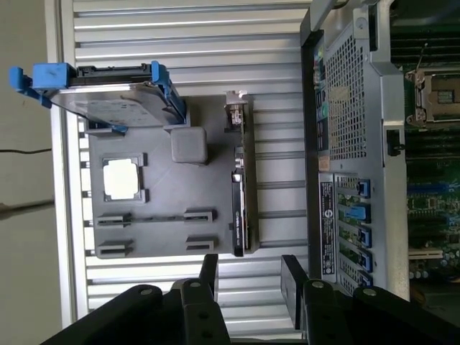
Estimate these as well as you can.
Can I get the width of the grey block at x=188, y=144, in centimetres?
2.9 centimetres
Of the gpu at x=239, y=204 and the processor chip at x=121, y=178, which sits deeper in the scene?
the processor chip
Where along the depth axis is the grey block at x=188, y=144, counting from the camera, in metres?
0.233 metres
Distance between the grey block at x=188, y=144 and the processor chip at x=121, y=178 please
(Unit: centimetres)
16.1 centimetres
